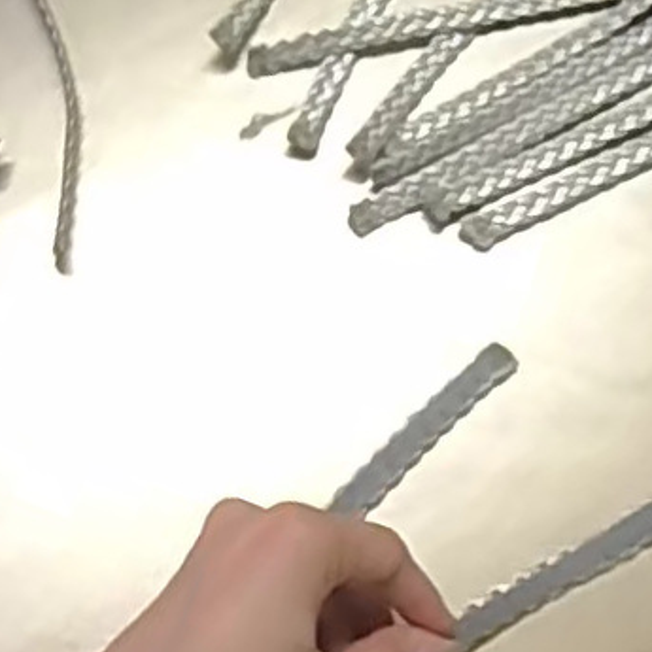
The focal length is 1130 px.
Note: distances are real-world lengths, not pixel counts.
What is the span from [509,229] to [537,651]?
0.509ft

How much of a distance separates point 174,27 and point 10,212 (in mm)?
111

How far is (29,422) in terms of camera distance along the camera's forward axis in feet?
1.358

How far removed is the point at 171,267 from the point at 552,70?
177 millimetres

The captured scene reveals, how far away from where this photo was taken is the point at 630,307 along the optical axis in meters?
0.444

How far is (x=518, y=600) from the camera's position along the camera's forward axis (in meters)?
0.396

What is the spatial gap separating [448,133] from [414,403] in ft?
0.370

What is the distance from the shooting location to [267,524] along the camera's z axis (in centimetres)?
32.9

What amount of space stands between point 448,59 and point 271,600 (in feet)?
0.829

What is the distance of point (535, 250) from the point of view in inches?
17.56

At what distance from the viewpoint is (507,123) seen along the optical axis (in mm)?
460

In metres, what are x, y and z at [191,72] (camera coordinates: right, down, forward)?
(-0.057, -0.108, 0.471)

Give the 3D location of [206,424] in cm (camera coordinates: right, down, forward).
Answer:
(-4.4, 3.6, 41.8)

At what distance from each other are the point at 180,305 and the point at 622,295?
0.169m

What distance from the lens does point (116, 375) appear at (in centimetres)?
42.3

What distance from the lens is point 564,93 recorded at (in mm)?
466

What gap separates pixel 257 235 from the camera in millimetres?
445

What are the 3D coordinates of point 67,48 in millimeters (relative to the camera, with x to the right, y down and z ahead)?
(-110, -119, 466)
